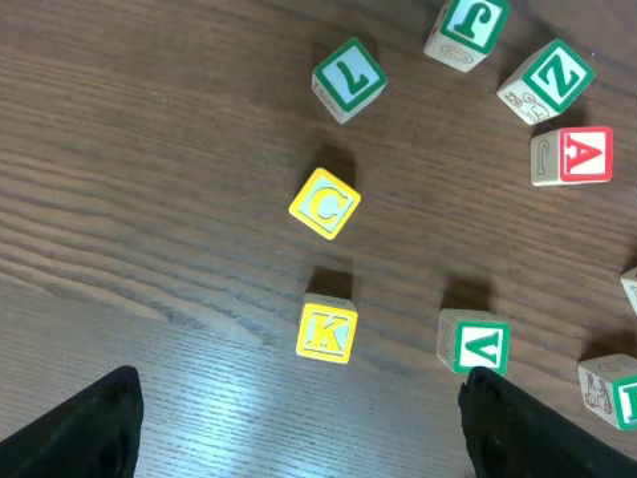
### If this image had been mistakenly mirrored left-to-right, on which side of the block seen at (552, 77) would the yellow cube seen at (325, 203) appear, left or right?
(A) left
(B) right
(B) right

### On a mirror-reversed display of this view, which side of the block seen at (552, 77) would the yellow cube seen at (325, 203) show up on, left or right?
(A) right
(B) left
(A) right

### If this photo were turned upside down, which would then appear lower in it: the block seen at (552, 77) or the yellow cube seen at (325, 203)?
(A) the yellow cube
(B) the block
(B) the block

